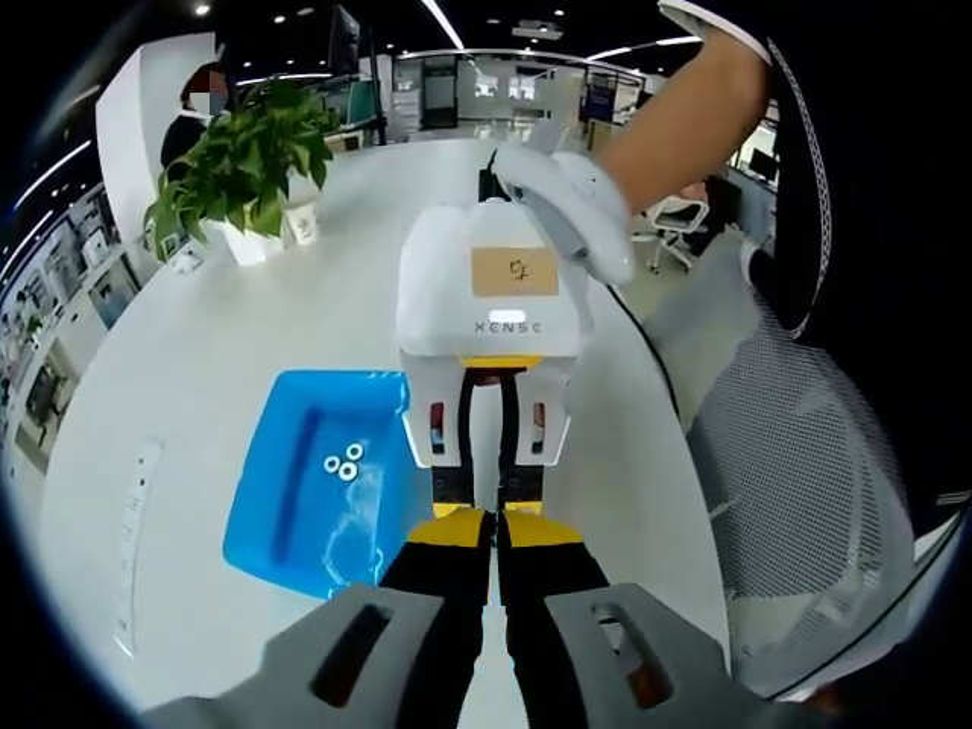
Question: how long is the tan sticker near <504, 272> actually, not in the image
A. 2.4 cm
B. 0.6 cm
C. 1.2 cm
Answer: A

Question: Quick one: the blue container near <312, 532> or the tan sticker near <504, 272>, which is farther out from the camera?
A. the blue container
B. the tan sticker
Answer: A

